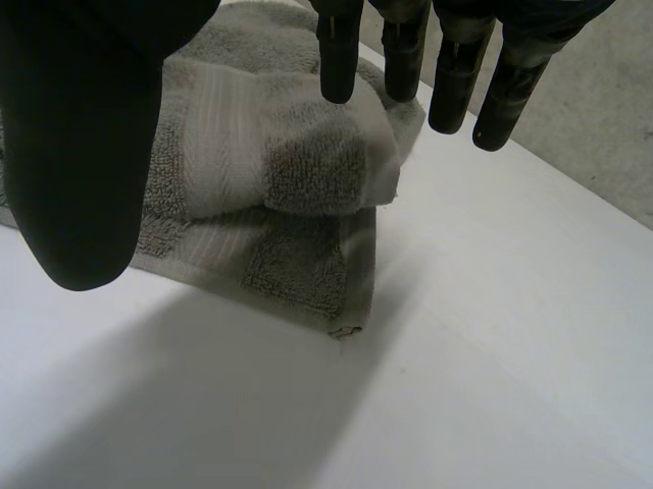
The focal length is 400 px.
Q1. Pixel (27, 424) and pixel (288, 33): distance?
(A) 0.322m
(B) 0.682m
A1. (A)

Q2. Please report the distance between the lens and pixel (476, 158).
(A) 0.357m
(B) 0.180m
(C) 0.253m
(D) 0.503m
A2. (D)

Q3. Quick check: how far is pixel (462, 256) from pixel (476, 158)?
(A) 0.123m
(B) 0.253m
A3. (B)

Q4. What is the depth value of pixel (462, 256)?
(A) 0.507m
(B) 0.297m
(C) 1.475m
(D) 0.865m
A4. (B)

